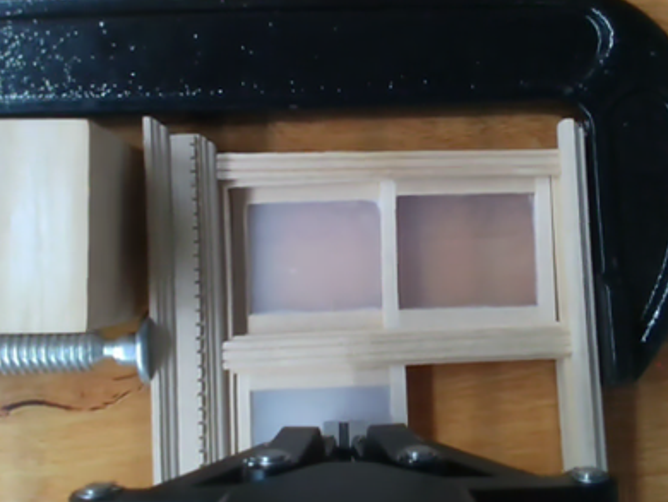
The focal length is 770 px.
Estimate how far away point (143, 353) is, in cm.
24.8
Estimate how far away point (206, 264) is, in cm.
26.1
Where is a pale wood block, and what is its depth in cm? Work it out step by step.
Location: (7, 256)
Edges: (8, 120), (8, 333)
Apparent span = 333 − 120 = 213 px
Actual span ≈ 6.0 cm
Depth = focal length × actual span / apparent span = 770 × 6.0 / 213 = 21.7 cm
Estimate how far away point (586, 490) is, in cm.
12.2
